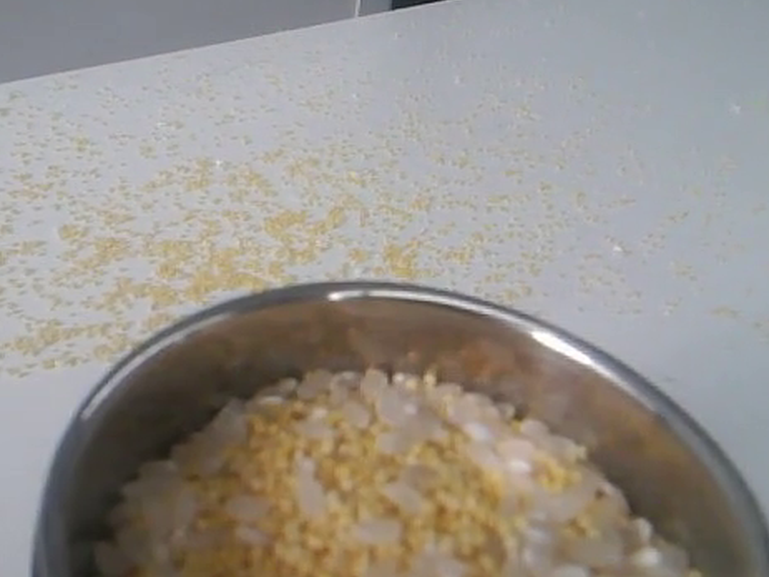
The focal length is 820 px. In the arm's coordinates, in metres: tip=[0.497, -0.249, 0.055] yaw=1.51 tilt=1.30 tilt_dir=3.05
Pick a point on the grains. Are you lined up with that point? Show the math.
Grains: at (389, 574)
Going straight down, the gripper lands at: (298, 538)
Gap right in the picture ≈ 0.005 m
Gap up in the picture ≈ -0.030 m
Picture right, in the arm's axes = (cos(yaw), sin(yaw)) = (cos(1.51), sin(1.51)) = (0.061, 0.998)
Picture up, in the arm's axes = (-sin(yaw), cos(yaw)) = (-0.998, 0.061)
Move = gap right × picture right + gap up × picture up = 0.005 × (0.061, 0.998) + (-0.030) × (-0.998, 0.061) = (0.030, 0.003) m
New position = tip + move = (0.497, -0.249) + (0.030, 0.003) = (0.527, -0.246) m
Distance to move = √(0.030² + 0.003²) = 0.030 m
Lined up (within 0.02 m)? 0.030 ≥ 0.02, so no
